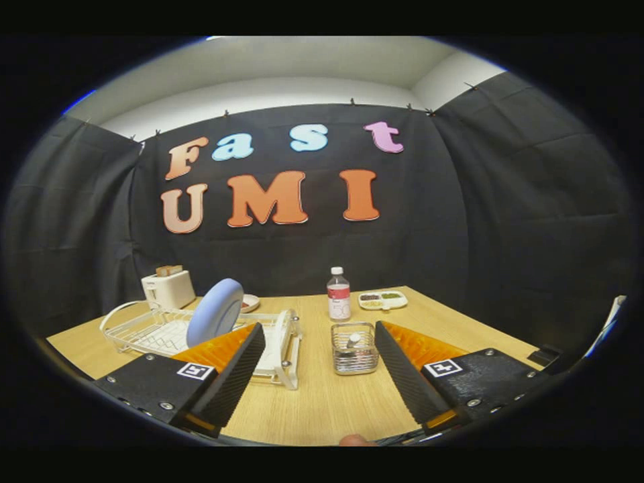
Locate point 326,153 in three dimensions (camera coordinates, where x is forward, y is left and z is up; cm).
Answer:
(88.8, -2.3, 44.1)

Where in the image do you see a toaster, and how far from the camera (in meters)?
(168, 288), 0.599 meters

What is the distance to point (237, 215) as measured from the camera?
2.860 ft

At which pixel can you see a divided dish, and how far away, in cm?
(382, 300), 68.2 cm

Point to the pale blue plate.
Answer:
[215,312]

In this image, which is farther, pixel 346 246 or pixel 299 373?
pixel 346 246

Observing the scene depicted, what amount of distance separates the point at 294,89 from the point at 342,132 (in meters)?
0.523

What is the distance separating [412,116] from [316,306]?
1149 millimetres

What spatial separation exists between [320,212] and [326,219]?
0.038m

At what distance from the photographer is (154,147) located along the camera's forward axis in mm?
873

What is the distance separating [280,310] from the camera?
69.3cm

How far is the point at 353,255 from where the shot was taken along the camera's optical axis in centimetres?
87.8

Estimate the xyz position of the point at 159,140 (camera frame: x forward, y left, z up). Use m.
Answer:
(0.875, 0.915, 0.686)

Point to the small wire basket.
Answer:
(353, 349)

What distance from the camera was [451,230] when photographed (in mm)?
888

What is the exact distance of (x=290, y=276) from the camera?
2.856 ft

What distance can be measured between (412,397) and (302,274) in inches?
32.17

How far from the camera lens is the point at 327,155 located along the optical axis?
88.8 cm

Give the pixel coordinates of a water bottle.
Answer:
(338, 294)

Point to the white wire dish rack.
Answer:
(159, 332)

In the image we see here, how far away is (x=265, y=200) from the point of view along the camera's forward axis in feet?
2.872

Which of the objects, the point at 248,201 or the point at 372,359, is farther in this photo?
the point at 248,201

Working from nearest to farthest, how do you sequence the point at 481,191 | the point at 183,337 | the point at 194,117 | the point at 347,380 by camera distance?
the point at 347,380
the point at 183,337
the point at 481,191
the point at 194,117
